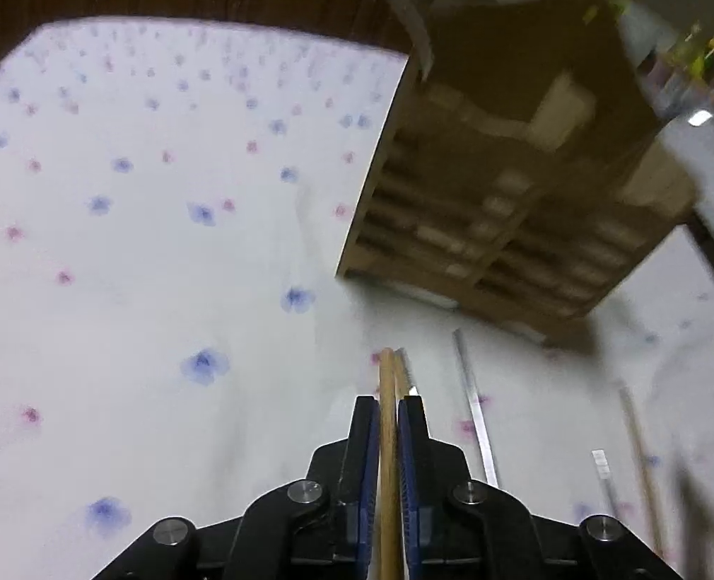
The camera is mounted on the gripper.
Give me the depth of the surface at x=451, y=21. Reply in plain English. The distance from the camera to the surface at x=451, y=21 is 17.6 centimeters.
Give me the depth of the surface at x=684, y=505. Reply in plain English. The distance from the camera to the surface at x=684, y=505 is 19.7 centimeters.
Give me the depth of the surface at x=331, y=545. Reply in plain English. The distance from the camera to the surface at x=331, y=545 is 6.5 centimeters.
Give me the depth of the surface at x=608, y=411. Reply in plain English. The distance from the camera to the surface at x=608, y=411 is 23.0 centimeters.
